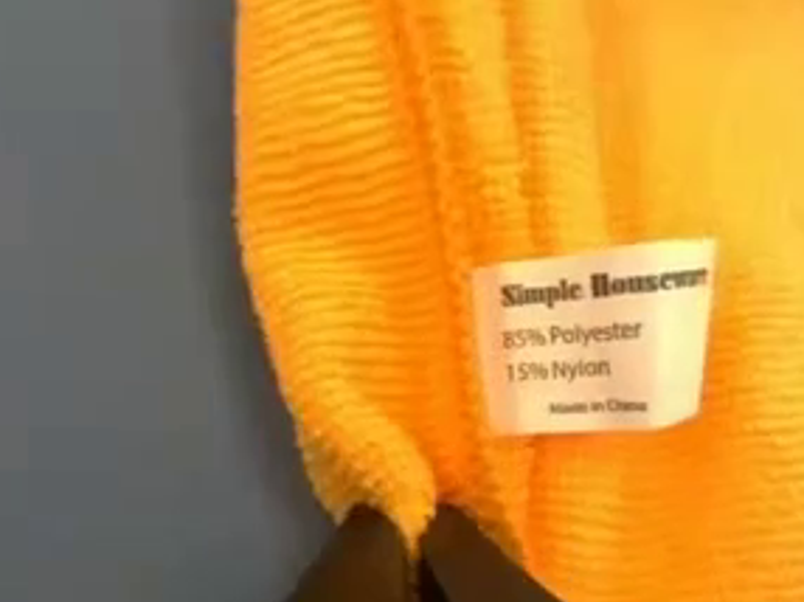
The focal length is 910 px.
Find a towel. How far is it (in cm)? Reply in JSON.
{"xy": [749, 139], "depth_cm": 11.8}
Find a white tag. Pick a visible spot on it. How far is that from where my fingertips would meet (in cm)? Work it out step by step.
Where the fingertips would meet: at (389, 549), depth: about 10.9 cm
White tag: at (603, 344), depth: about 10.5 cm
Forward = object depth - fingertip depth = 10.5 - 10.9 = -0.4 cm
Right of the fingertips: about 2.4 cm
Down from the fingertips: about -2.4 cm
Total distance = sqrt(forward^2 + right^2 + down^2) = sqrt((-0.4)^2 + 2.4^2 + (-2.4)^2) = 3.4 cm
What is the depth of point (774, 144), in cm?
11.8
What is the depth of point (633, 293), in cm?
10.4
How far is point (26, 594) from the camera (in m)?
0.09
